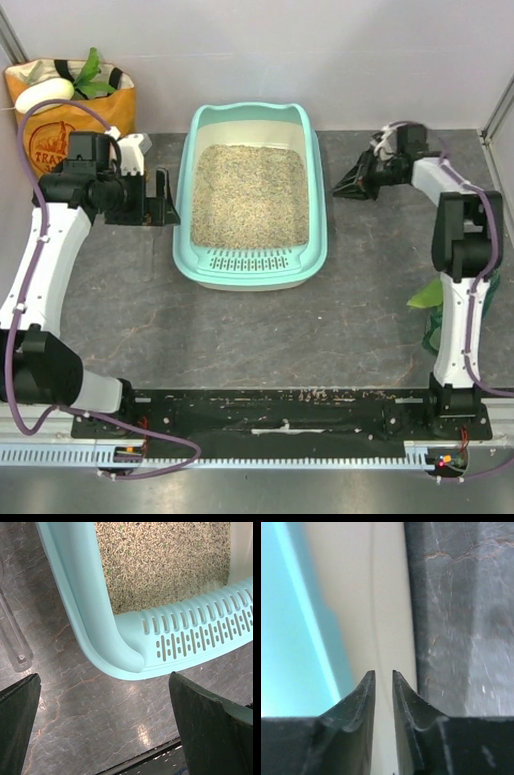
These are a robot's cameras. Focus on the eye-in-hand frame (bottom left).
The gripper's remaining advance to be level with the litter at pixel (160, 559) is 10.0in.
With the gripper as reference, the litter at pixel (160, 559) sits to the right.
